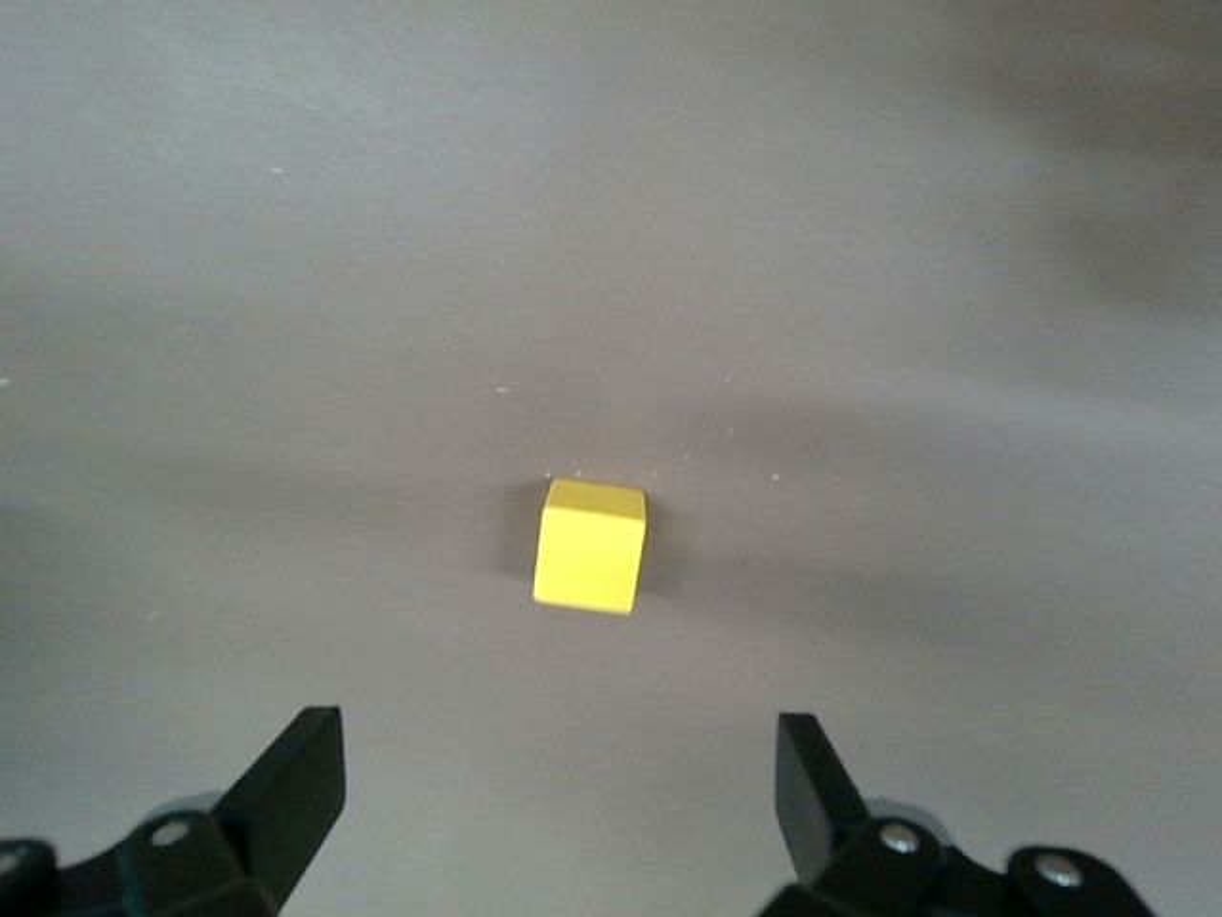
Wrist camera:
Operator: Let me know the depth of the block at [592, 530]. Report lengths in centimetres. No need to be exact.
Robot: 36 cm
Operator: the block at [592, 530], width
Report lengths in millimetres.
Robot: 49 mm
